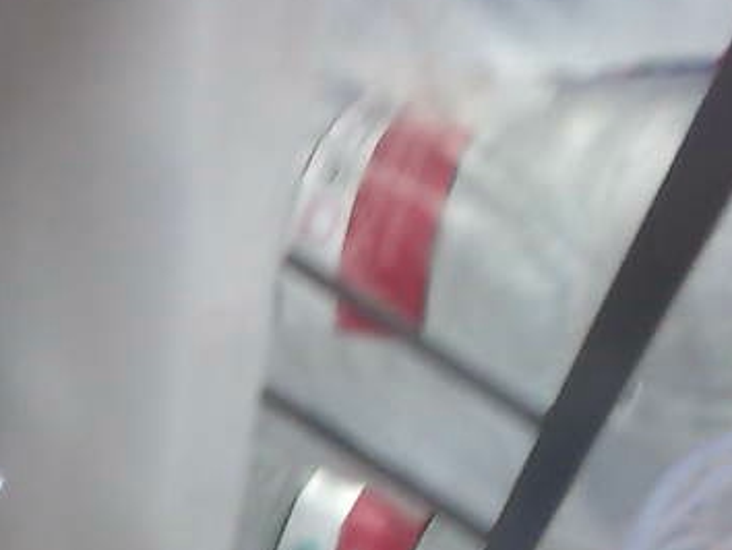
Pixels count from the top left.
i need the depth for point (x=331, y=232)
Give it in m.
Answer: 0.487 metres
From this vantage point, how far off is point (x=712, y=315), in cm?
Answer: 38.5 centimetres
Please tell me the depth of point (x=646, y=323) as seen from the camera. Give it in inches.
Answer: 12.5 inches
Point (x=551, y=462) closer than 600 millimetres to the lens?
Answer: yep
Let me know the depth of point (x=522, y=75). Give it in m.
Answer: 0.393 metres
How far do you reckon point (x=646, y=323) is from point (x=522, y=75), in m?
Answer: 0.127 metres
